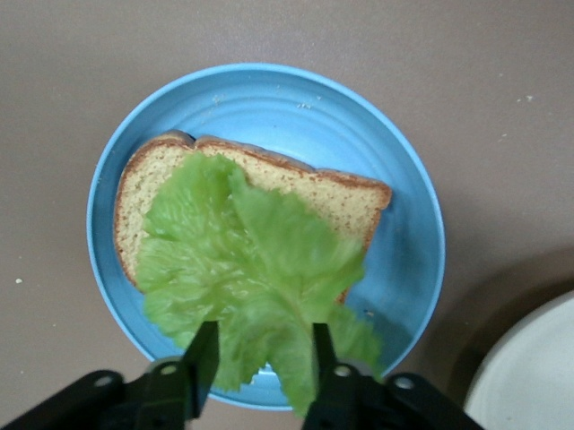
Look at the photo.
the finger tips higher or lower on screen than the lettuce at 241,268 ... Lower
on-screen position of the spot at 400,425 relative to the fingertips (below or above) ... Below
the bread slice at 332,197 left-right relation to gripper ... Right
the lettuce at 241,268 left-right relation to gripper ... Left
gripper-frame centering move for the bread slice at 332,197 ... 3 cm right; 7 cm up
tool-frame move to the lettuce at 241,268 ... 1 cm left; 3 cm up; 2 cm forward
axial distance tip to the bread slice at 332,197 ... 2 cm
